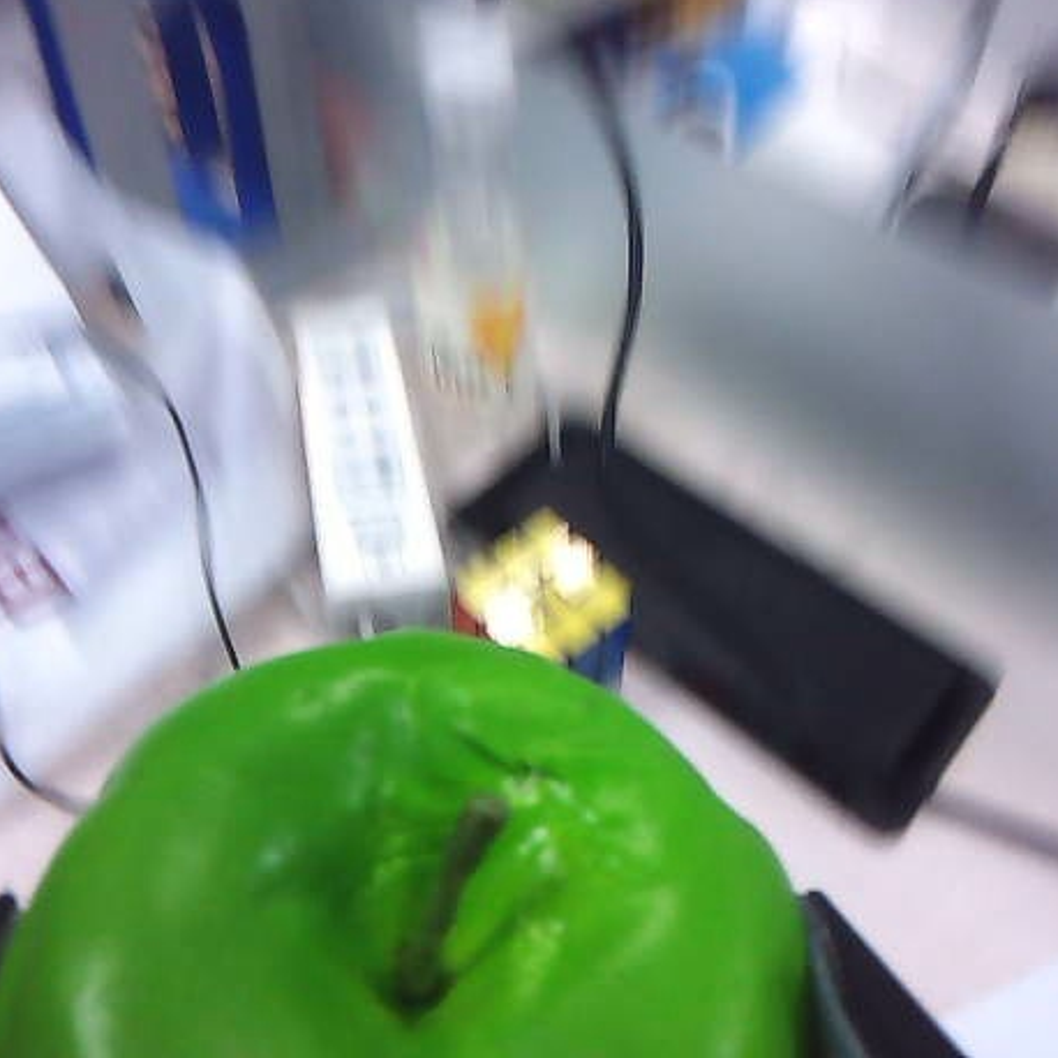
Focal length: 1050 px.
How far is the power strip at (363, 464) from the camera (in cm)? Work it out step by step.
Physical span ≈ 5.5 cm
Endpoints: (307, 473), (419, 456)
Span in the image = √((419 - 307)² + (473 - 456)²) = 113 px
Depth = focal length · physical span / span in the image = 1050 · 5.5 / 113 = 51.1 cm
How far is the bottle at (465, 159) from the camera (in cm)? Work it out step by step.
Physical span ≈ 20.3 cm
Endpoints: (462, 3), (471, 400)
Span in the image = √((471 - 462)² + (400 - 3)²) = 397 px
Depth = focal length · physical span / span in the image = 1050 · 20.3 / 397 = 53.7 cm
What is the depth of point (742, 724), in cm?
47.7
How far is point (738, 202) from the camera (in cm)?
50.8
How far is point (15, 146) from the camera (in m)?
0.610
